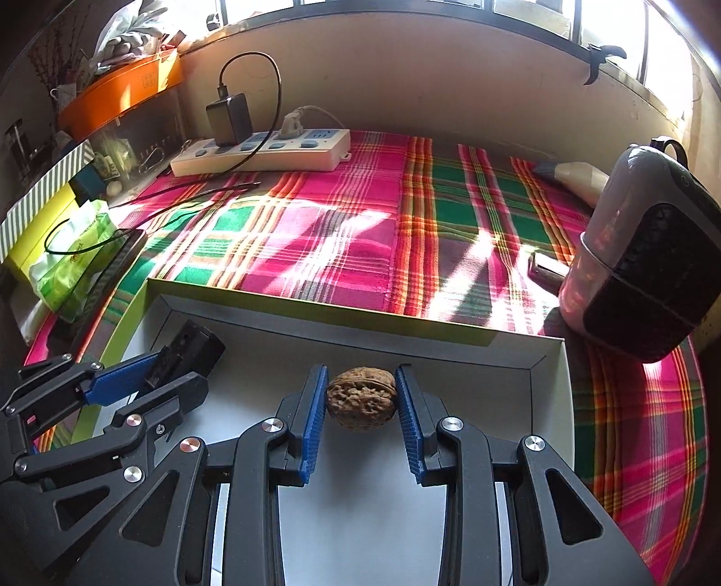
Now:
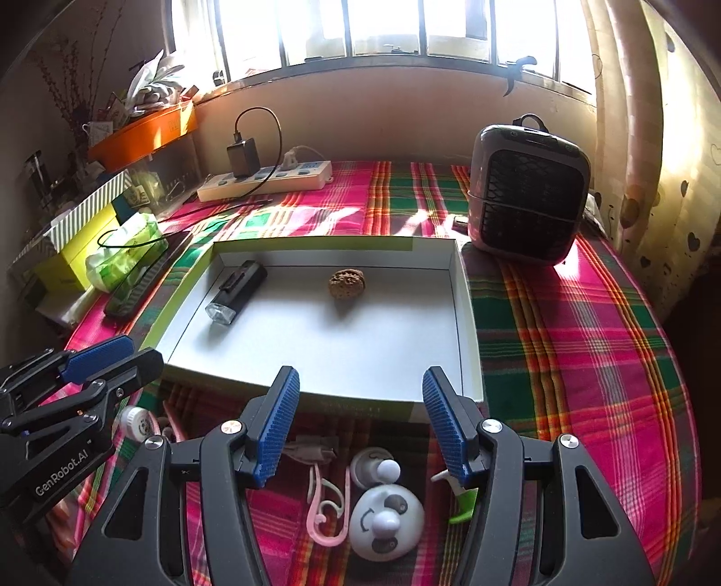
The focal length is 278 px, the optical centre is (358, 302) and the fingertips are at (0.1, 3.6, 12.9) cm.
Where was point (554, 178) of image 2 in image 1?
[701, 261]
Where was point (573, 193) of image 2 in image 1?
[710, 285]
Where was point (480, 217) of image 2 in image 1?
[594, 290]
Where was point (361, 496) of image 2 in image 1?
out of view
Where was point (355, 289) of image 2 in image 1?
[380, 420]
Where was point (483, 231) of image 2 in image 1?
[589, 311]
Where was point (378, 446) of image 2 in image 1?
out of view
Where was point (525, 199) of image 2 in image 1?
[655, 279]
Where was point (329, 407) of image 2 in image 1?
out of view
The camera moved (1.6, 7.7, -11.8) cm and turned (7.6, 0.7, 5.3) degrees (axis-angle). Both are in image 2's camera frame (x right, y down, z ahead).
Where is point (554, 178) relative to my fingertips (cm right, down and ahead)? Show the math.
In image 1: (701, 261)
Lens distortion: too large to triangulate
Depth ≈ 17.5 cm
Right of the camera ≈ 16.7 cm
Down from the camera ≈ -10.5 cm
Offset = (right, down, depth) - fingertips = (16.7, -10.5, 17.5) - (0.1, 3.6, 12.9) = (16.6, -14.1, 4.6) cm
Between the fingers? no
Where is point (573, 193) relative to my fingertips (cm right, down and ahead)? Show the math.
In image 1: (710, 285)
Lens distortion: too large to triangulate
Depth ≈ 17.4 cm
Right of the camera ≈ 18.8 cm
Down from the camera ≈ -9.5 cm
Offset = (right, down, depth) - fingertips = (18.8, -9.5, 17.4) - (0.1, 3.6, 12.9) = (18.7, -13.1, 4.5) cm
Between the fingers? no
